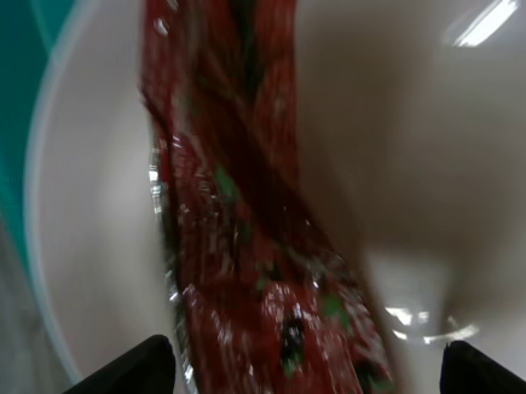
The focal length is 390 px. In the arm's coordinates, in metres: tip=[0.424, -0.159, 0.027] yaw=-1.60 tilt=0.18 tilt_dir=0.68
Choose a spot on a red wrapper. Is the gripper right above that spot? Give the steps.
Red wrapper: at (272, 302)
Spot straight below the gripper: (309, 335)
Offset right in the image ~ -0.010 m
Offset up in the image ~ 0.010 m
Image right, in the arm's axes = (cos(yaw), sin(yaw)) = (cos(-1.60), sin(-1.60)) = (-0.029, -1.000)
Image up, in the arm's axes = (-sin(yaw), cos(yaw)) = (1.000, -0.029)
Move = offset right * image right + offset up * image up = -0.010 * (-0.029, -1.000) + 0.010 * (1.000, -0.029) = (0.010, 0.010) m
Goal = tip + move = (0.424, -0.159) + (0.010, 0.010) = (0.434, -0.149) m
Distance to move = sqrt(0.010**2 + 0.010**2) = 0.014 m
Lined up (within 0.02 m)? 0.014 < 0.02, so yes
